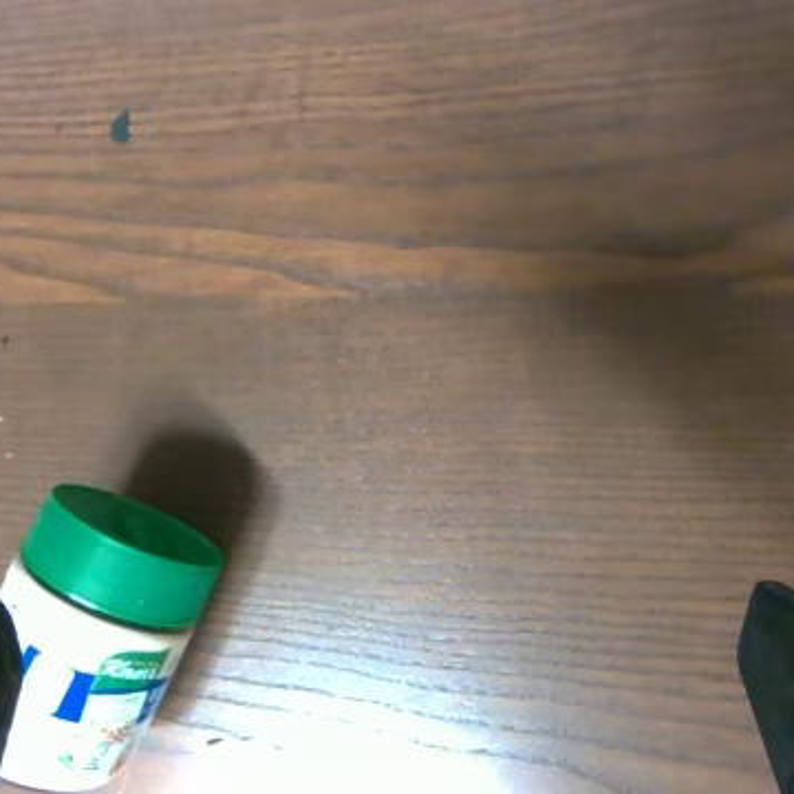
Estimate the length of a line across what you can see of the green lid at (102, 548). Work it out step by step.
True span ≈ 6.3 cm
Edges: (37, 516), (205, 600)
Span in the image = √((205 − 37)² + (600 − 516)²) = 188 px
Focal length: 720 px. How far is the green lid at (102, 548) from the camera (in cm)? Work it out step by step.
Depth = focal length × true span / span in the image = 720 × 6.3 / 188 = 24.1 cm
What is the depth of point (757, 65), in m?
0.270
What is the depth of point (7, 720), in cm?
9.3
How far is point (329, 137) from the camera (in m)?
0.303
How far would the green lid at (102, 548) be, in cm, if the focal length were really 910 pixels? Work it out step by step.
Depth = focal length × true span / span in the image = 910 × 6.3 / 188 = 30.5 cm
